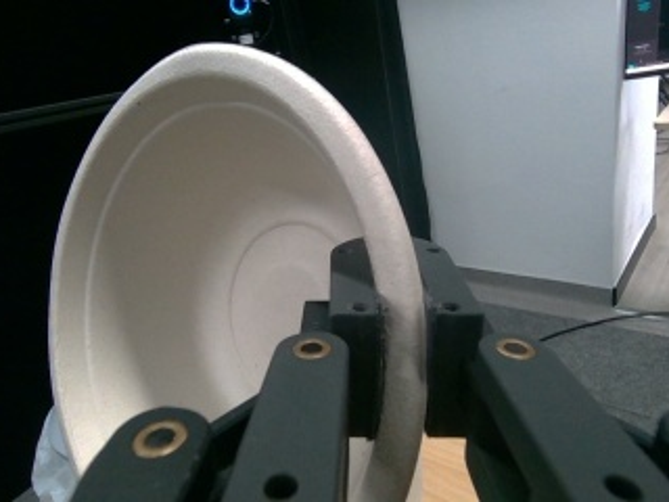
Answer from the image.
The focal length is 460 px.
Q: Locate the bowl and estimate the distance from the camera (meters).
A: column 220, row 304, 0.199 meters
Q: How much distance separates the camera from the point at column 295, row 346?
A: roughly 0.072 meters
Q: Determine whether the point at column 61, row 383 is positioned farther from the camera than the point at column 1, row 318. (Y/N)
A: N
